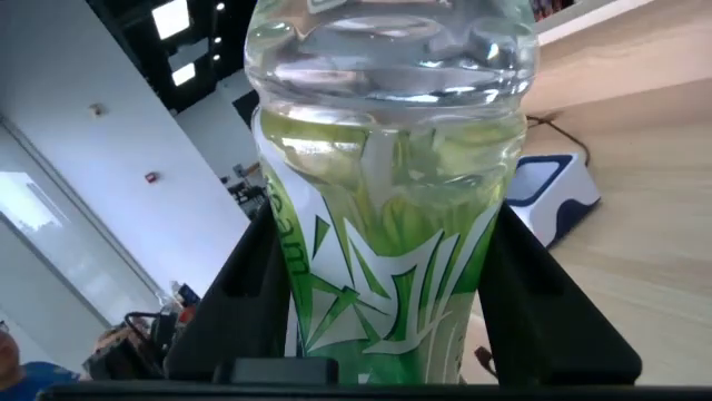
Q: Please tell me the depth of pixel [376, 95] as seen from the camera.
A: Looking through the camera, pixel [376, 95] is about 74 millimetres away.
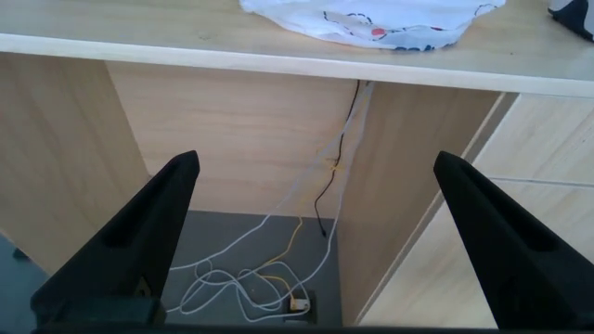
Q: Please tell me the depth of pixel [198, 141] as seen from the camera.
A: Looking through the camera, pixel [198, 141] is about 1039 millimetres away.
